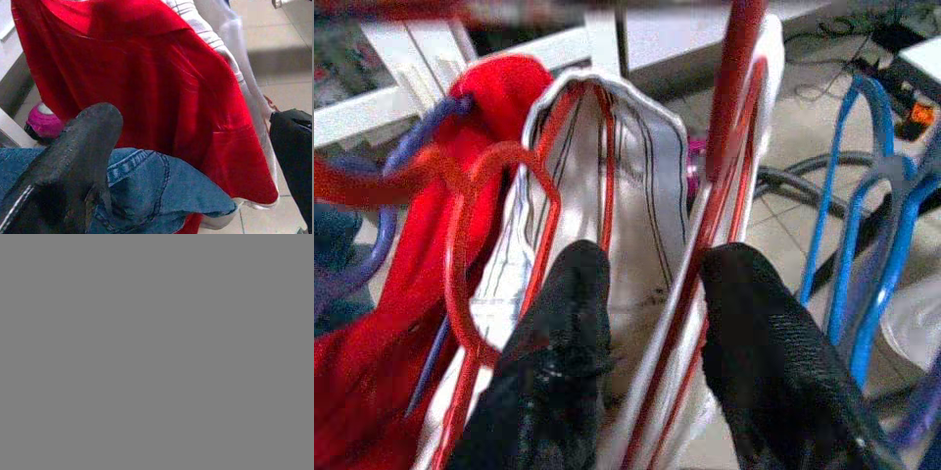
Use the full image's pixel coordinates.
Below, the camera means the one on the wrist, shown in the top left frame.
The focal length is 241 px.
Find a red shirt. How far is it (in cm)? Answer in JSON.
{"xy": [160, 71], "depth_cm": 26.0}
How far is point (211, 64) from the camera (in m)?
0.229
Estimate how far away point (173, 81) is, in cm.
26.3
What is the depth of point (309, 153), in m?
0.074
